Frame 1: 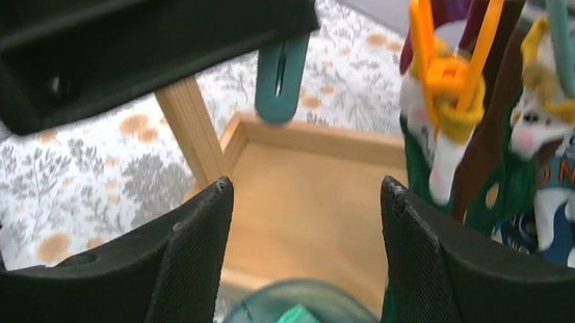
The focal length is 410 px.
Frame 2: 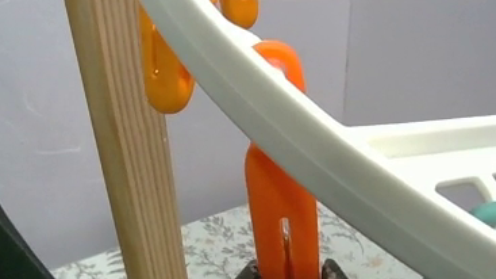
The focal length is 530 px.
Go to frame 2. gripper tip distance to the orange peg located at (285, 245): 1.0 inches
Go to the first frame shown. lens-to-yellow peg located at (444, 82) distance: 6.0 inches
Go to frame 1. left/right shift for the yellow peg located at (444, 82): right by 2.0 inches
